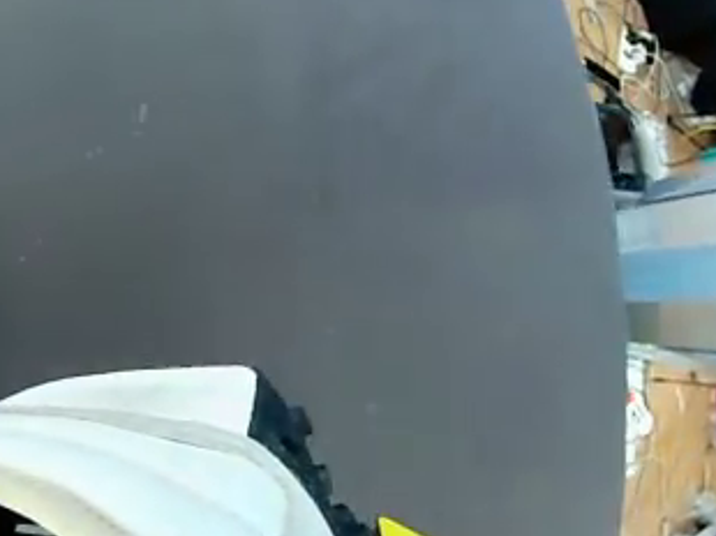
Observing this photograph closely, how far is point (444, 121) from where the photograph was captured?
1.056ft

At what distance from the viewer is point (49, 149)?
240mm

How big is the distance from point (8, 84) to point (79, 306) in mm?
153

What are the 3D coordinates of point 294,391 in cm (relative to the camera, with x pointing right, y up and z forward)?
(-3.7, -7.1, 27.5)

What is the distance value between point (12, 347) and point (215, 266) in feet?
0.426

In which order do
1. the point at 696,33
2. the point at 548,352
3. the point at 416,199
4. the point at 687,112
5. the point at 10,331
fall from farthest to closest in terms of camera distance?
the point at 687,112 → the point at 696,33 → the point at 548,352 → the point at 416,199 → the point at 10,331

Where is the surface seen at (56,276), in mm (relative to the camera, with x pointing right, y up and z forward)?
(-168, 0, 237)

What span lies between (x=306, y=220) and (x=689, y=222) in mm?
590

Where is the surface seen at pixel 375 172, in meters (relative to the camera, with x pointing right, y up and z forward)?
(0.011, 0.060, 0.302)

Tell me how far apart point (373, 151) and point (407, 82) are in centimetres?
6.0

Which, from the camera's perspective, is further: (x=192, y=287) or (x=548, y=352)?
(x=548, y=352)

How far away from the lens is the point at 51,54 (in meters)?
0.242

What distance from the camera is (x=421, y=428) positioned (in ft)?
0.981

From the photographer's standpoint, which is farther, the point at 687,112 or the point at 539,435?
the point at 687,112

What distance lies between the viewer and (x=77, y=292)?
0.787ft

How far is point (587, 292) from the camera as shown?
13.89 inches

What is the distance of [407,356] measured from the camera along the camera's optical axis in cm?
30.0

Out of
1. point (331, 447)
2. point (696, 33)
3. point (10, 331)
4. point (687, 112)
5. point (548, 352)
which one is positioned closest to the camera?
point (10, 331)

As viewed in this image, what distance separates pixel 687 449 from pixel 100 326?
1966mm

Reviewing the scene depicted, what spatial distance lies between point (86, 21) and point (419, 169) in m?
0.239

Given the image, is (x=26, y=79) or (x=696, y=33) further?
(x=696, y=33)

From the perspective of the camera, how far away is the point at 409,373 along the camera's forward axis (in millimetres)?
299

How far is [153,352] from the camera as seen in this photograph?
251 mm
